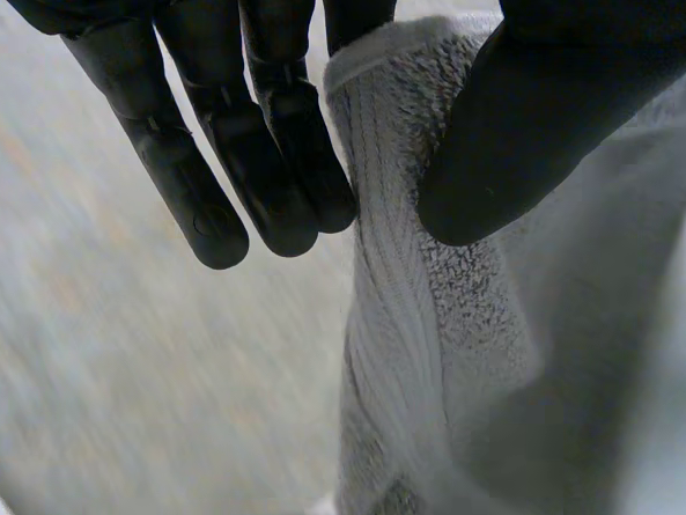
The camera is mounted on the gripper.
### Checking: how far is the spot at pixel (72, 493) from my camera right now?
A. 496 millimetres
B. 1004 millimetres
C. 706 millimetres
A.

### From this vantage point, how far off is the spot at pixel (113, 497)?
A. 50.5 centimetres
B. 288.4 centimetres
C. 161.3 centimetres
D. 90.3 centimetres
A.

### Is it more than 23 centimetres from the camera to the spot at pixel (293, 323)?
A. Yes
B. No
A.

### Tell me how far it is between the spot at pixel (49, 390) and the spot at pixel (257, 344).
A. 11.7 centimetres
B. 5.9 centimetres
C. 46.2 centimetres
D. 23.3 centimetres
D.

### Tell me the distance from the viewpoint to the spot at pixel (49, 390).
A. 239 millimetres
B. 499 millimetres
B.

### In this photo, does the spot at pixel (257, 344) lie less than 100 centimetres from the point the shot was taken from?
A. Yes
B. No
A.

